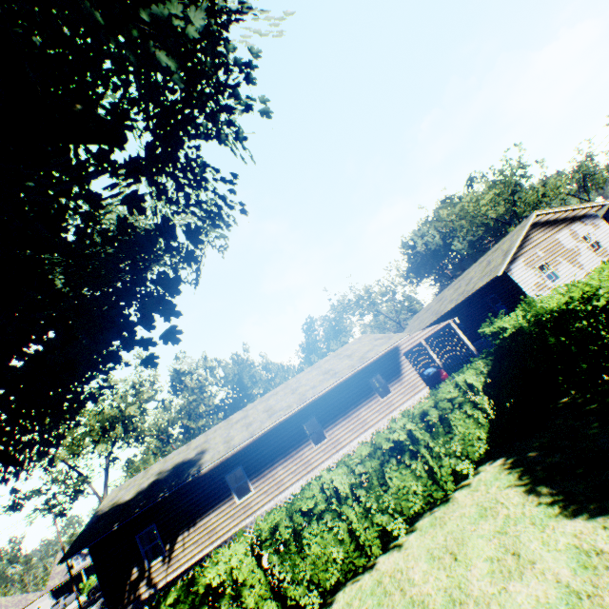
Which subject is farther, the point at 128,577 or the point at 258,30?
the point at 128,577

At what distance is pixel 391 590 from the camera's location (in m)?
6.32

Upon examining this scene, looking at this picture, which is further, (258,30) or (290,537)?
(258,30)

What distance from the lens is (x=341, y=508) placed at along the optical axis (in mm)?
7754

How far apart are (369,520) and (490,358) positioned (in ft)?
19.4

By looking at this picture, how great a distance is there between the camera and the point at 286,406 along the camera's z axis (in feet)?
60.0

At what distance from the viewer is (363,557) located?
24.9 ft

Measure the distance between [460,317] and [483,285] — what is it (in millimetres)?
5974

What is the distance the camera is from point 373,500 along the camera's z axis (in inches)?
313

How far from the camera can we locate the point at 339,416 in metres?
18.6

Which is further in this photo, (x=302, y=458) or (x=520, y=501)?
(x=302, y=458)

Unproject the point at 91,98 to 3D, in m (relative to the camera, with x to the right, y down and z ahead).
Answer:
(-5.76, -5.58, 8.25)

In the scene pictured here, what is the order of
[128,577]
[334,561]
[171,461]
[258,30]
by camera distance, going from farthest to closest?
[171,461], [128,577], [258,30], [334,561]

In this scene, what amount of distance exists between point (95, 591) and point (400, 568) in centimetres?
5166

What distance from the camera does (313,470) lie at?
17359 millimetres

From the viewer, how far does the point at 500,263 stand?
20625 mm

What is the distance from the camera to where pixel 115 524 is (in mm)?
14734

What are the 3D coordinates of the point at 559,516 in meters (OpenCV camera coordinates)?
(4.54, 3.78, 5.43)

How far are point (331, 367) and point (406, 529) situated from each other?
43.8ft

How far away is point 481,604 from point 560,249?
24409 mm

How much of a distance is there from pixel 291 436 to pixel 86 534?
37.3 ft

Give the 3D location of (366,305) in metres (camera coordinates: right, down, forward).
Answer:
(13.48, 0.31, 65.88)

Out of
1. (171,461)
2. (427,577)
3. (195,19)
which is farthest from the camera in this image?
(171,461)
